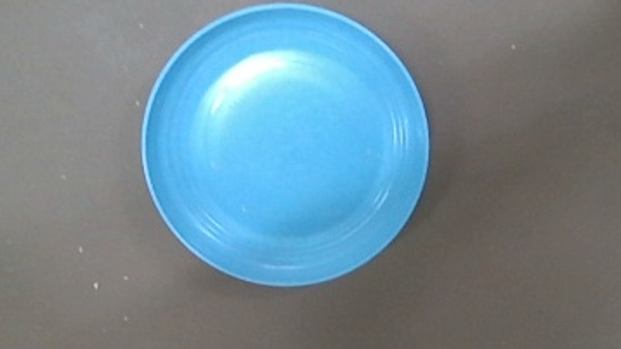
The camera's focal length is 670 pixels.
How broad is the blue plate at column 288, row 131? Approximately 19.9 cm
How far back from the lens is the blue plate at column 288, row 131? Approximately 48.2 cm
